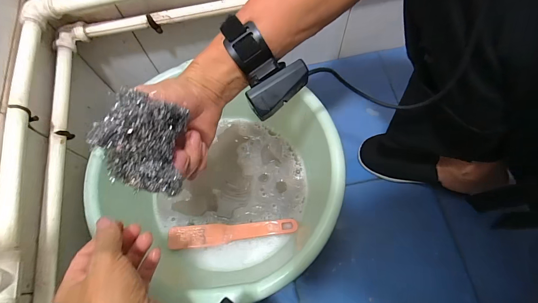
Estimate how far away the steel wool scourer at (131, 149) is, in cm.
22.5
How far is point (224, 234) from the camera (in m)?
0.491
